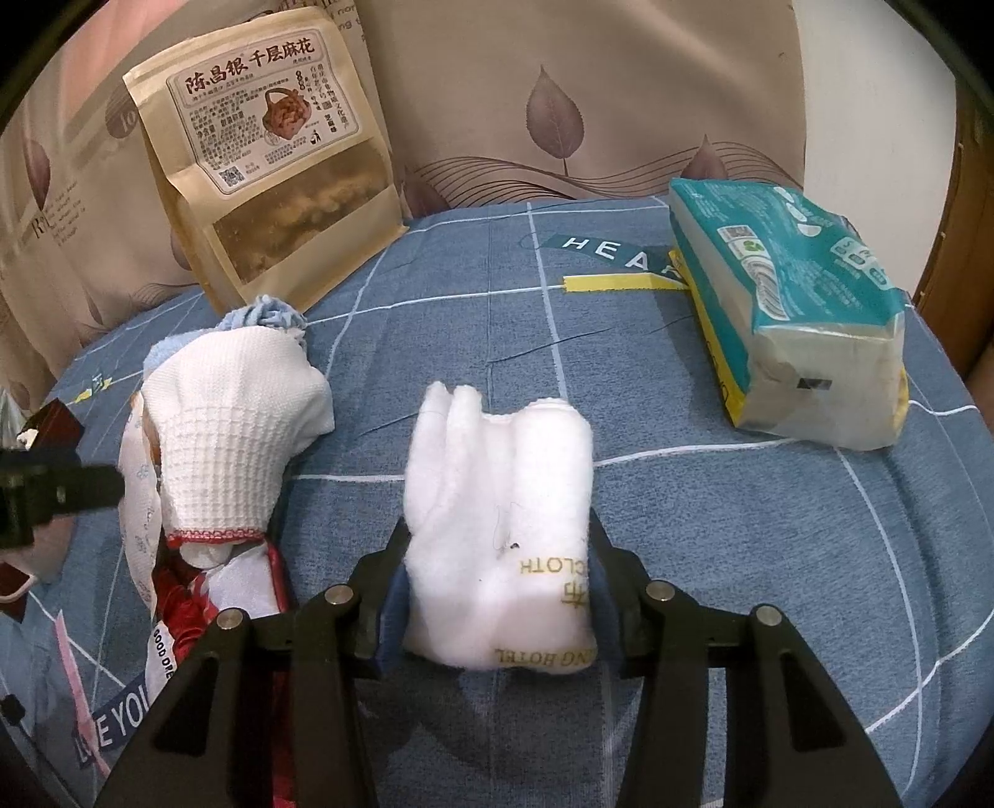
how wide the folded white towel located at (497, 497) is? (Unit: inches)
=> 1.9 inches
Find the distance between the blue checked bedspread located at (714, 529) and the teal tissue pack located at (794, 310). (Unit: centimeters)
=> 8.2 centimeters
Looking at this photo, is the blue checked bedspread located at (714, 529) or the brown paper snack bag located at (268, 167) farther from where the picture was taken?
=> the brown paper snack bag
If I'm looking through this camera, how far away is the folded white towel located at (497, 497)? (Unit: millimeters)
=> 101 millimeters
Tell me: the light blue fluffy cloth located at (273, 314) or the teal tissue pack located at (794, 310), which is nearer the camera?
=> the teal tissue pack
